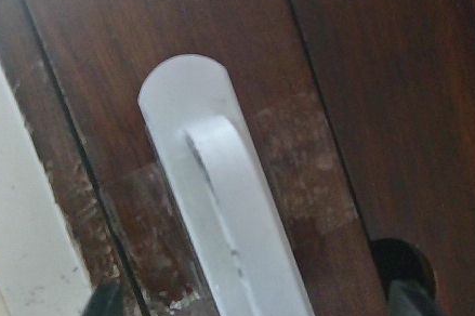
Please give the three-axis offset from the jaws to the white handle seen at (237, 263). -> Left by 0.006 metres, up by 0.016 metres and back by 0.020 metres
